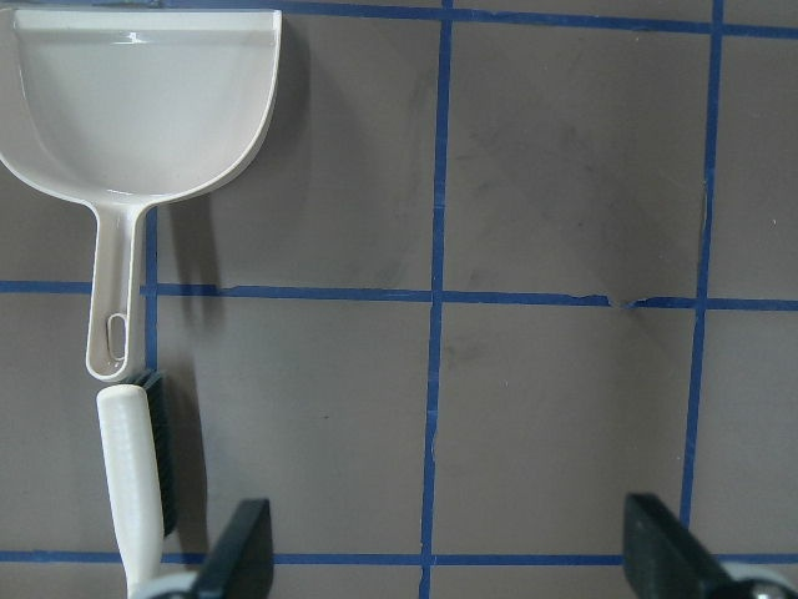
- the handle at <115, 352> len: 0.133 m
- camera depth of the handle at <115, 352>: 0.448 m
